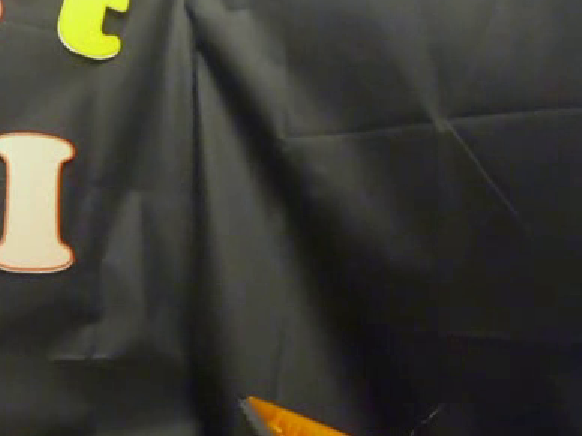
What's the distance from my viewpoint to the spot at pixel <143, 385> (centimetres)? around 87.2 cm
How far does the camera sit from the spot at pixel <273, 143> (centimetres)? around 96.2 cm
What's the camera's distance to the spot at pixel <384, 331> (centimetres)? around 84.6 cm
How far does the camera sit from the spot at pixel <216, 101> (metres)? around 1.041 m
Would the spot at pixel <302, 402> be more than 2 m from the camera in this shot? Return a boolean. false
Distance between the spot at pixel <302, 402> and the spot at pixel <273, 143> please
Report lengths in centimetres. around 57.7 cm
